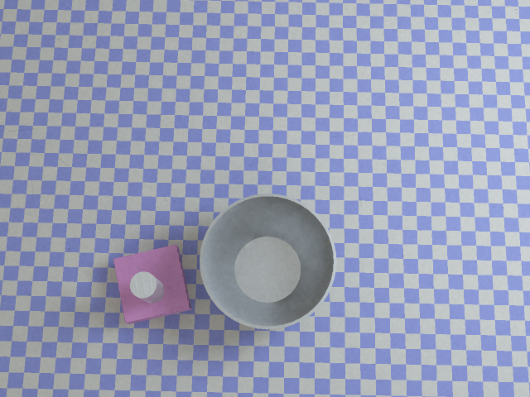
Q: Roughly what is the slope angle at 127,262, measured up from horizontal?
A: 0 degrees
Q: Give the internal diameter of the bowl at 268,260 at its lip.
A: 130 mm
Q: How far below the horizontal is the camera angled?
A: 77 degrees
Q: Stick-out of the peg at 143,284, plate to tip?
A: 59 mm
